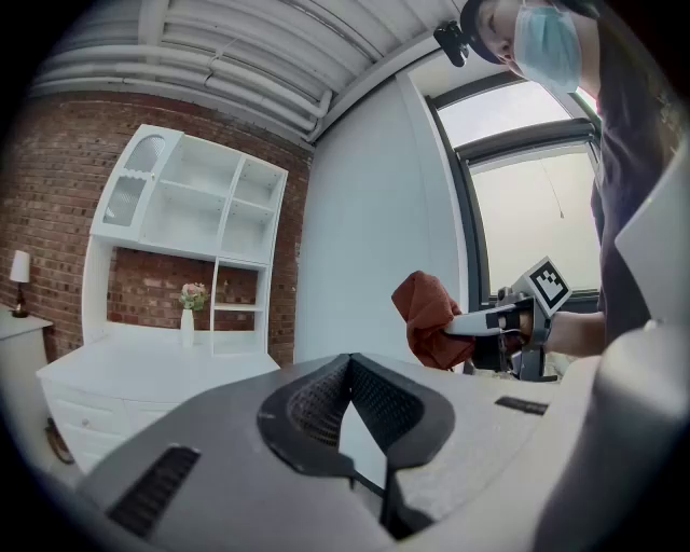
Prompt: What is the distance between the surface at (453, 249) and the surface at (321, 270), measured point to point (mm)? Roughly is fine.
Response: 785 millimeters

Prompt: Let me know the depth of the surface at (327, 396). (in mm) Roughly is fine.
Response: 76 millimeters

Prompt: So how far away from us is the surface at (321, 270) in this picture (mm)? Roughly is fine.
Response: 1070 millimeters

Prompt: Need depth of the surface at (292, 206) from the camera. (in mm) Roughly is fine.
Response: 1331 millimeters

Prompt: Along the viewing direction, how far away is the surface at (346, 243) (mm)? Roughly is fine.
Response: 925 millimeters

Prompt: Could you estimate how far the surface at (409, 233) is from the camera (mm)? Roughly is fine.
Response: 647 millimeters

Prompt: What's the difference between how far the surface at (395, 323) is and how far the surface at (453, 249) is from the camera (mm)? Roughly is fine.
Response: 150 millimeters

